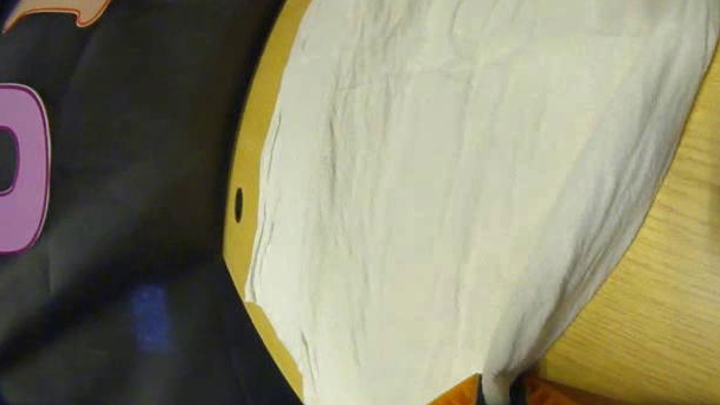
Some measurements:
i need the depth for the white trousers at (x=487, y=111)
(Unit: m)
0.133 meters
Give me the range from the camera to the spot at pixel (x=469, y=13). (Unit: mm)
149 millimeters
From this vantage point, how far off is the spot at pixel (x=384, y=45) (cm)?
19.4 centimeters
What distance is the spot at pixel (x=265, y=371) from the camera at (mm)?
655 millimeters
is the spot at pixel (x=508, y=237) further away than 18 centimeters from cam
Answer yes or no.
no
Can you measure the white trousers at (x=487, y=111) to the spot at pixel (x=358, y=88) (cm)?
9.8 centimeters
